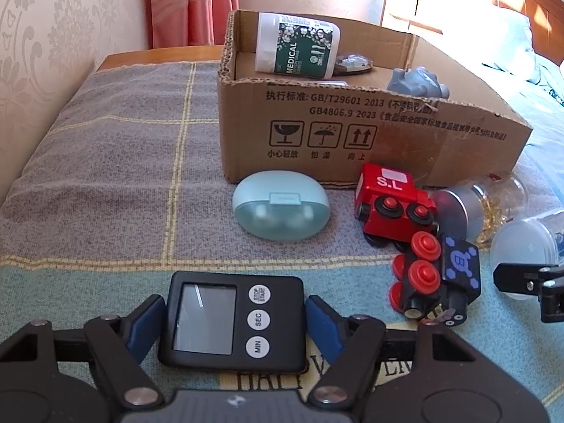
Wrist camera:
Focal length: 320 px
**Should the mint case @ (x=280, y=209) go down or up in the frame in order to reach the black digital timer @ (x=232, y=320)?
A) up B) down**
B

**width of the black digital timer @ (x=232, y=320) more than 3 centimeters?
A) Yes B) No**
A

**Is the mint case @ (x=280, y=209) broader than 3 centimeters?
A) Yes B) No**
A

